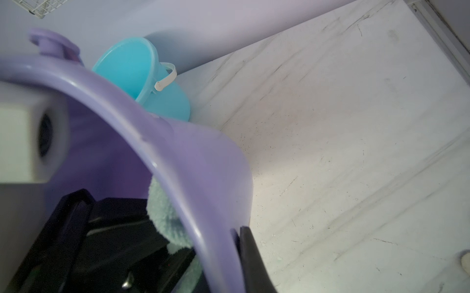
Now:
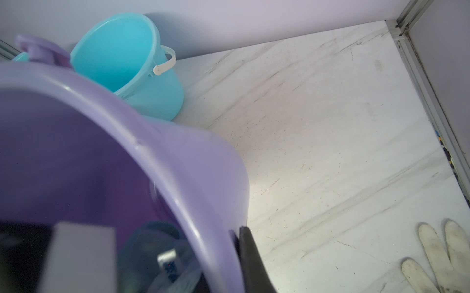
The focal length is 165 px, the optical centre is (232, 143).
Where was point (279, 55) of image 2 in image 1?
[280, 47]
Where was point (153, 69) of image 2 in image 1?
[155, 86]
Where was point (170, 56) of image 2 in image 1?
[170, 71]
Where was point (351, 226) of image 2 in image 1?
[388, 219]
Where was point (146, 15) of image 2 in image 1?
[145, 37]
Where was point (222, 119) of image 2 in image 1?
[230, 123]
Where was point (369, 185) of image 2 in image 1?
[403, 170]
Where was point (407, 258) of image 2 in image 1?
[467, 252]
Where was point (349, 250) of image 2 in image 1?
[390, 247]
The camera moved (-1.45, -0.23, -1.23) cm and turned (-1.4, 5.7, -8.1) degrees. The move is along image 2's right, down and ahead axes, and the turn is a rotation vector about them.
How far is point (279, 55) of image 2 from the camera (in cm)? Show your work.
Match in image 1: (280, 47)
Lens distortion: small, but non-square pixels can throw off triangulation
Estimated depth ≈ 47.6 cm
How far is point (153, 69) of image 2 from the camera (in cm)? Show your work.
Match in image 1: (155, 86)
Lens distortion: small, but non-square pixels can throw off triangulation
Estimated depth ≈ 31.2 cm
